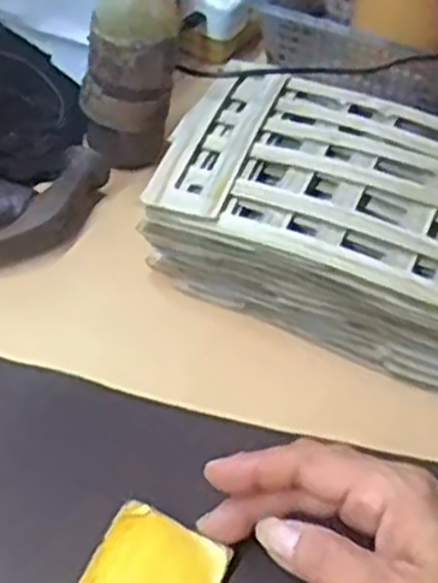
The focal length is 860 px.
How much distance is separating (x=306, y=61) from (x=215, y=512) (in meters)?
0.36

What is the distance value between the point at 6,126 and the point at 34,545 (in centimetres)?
27.1

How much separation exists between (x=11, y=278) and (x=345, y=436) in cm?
18.2

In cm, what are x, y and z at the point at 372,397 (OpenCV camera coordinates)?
(7.2, 4.9, 41.3)

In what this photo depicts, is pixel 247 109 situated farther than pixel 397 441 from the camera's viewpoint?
Yes

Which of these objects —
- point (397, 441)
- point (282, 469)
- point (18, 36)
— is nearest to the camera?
point (282, 469)

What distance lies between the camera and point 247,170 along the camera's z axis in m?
0.45

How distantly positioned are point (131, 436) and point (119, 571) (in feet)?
0.22

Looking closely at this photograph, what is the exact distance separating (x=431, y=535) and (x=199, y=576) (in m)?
0.09

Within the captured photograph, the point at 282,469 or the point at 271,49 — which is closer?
the point at 282,469

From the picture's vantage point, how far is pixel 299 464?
321 mm

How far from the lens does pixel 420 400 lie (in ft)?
1.35

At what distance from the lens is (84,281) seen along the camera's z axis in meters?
0.45

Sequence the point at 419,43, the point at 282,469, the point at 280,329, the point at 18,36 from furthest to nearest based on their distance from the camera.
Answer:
1. the point at 419,43
2. the point at 18,36
3. the point at 280,329
4. the point at 282,469

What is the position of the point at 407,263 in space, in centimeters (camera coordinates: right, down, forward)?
(8.9, -1.3, 40.8)

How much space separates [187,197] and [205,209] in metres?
0.01

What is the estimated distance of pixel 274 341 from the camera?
43.4 cm

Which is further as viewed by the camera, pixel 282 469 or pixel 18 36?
pixel 18 36

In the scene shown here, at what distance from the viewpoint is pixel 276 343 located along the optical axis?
434mm

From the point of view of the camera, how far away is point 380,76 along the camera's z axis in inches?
22.47

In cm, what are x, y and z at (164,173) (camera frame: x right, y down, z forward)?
(-2.8, -6.1, 43.7)

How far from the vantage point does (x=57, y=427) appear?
381mm

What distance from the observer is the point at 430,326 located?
39.9 centimetres
